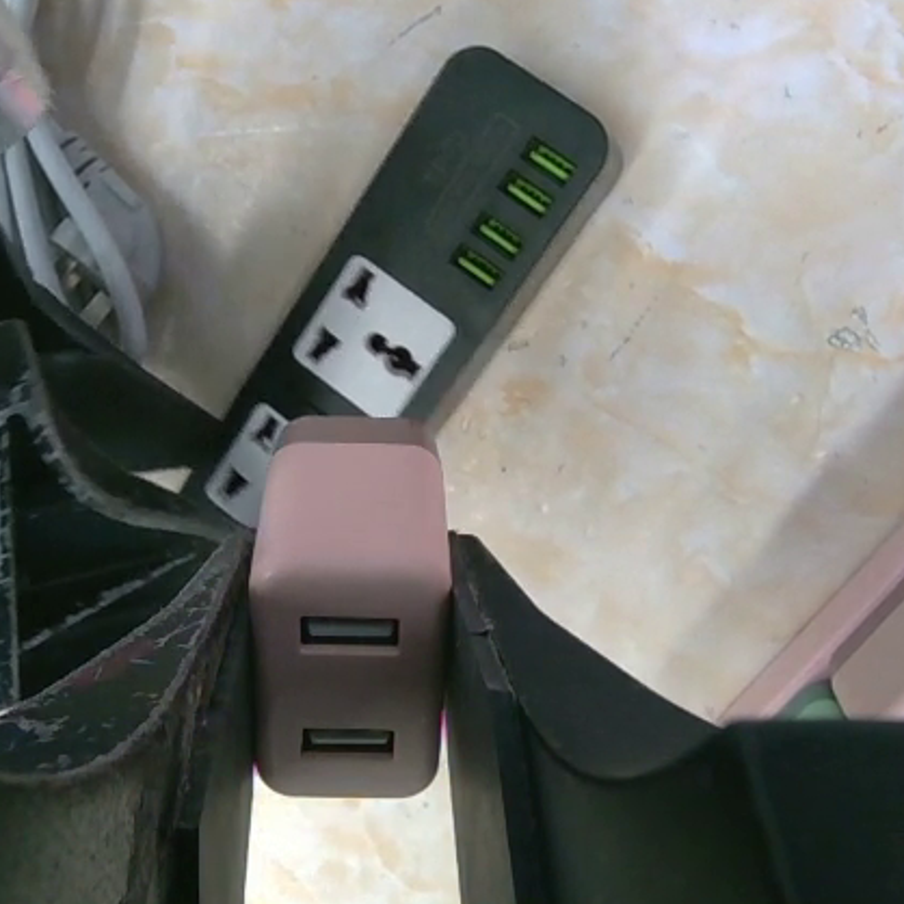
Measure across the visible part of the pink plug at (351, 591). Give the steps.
Actual size: about 5.6 cm
Edge pixels: (351, 418), (351, 794)
Apparent size = 794 - 418 = 376 px
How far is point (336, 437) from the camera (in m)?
0.146
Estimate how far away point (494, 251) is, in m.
0.238
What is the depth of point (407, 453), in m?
0.142
